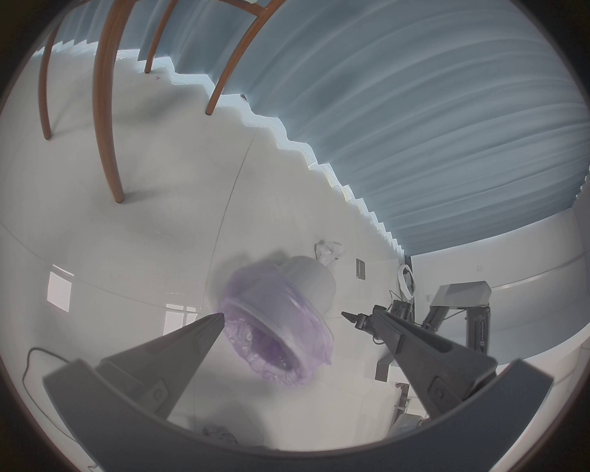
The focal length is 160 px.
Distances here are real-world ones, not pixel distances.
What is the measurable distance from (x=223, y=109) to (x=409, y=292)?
2090 millimetres

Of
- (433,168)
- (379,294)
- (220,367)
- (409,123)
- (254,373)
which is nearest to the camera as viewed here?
(220,367)

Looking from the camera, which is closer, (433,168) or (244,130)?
(244,130)

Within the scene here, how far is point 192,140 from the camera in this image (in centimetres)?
39.8

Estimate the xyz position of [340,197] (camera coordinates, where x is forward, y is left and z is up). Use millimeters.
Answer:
(949, -276, 238)

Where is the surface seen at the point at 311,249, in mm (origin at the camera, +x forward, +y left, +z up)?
(657, -66, -53)

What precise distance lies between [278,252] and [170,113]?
23.48 inches

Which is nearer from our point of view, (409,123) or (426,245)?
(409,123)

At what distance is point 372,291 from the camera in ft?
3.247

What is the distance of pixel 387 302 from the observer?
1169 millimetres

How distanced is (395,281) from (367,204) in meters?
0.893

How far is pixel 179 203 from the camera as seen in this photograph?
1.153ft

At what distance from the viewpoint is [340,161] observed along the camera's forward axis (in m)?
0.856

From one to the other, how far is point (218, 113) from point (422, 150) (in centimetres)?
93.3

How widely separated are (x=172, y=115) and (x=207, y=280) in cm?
53.1

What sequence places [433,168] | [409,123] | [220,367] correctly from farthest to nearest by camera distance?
[433,168] → [409,123] → [220,367]

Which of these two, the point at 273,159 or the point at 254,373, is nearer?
the point at 254,373

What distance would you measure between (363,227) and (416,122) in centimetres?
74.1

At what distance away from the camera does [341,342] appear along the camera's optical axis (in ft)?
2.165

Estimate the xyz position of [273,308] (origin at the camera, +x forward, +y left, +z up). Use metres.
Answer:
(0.266, 0.039, -0.127)

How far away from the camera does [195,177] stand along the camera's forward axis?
1.284 ft

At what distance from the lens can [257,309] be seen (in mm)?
246

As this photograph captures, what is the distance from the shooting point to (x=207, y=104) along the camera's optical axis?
446 millimetres
